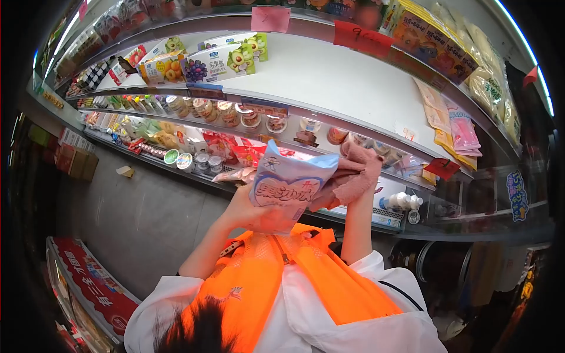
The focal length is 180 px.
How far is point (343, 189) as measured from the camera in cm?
32.2

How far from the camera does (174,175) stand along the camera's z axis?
127.8 cm

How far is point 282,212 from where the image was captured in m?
0.376

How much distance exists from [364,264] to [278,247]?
0.187 meters

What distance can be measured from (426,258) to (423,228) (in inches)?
8.59

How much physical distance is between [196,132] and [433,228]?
5.666ft

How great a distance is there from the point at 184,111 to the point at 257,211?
74.9 centimetres

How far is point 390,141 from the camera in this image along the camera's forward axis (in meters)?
0.521

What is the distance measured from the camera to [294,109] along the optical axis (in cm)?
52.2

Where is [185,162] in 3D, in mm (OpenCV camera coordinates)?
(-588, -79, 959)

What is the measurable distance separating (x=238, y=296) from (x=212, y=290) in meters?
0.063

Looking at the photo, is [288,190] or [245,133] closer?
[288,190]

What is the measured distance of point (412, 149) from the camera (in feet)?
1.682

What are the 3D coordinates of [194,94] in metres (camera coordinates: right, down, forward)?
(-0.324, -0.293, 0.544)

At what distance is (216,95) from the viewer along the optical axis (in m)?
0.535

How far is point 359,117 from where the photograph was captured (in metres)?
0.510

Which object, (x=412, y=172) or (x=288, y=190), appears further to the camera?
(x=412, y=172)

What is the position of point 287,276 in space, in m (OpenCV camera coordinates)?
(0.003, 0.161, 0.256)

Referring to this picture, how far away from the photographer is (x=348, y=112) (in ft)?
1.669

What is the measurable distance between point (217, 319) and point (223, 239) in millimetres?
199
